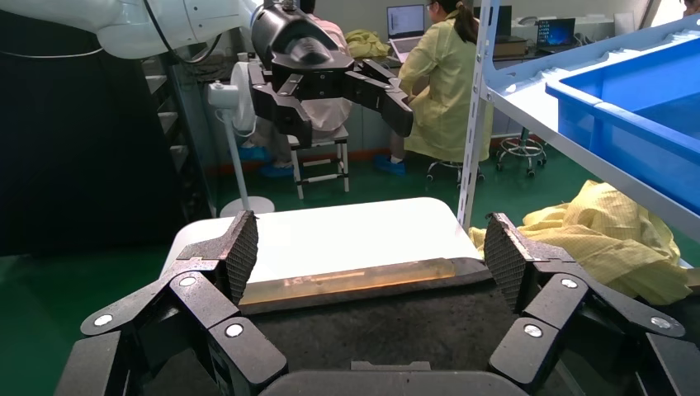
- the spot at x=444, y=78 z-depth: 214 centimetres
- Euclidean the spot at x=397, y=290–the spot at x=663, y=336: 48 centimetres
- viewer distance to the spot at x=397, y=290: 55 centimetres
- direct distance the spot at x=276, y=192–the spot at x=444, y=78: 131 centimetres
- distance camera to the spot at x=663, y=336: 8 centimetres
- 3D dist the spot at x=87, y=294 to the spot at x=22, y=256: 62 centimetres
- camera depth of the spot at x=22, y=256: 202 centimetres
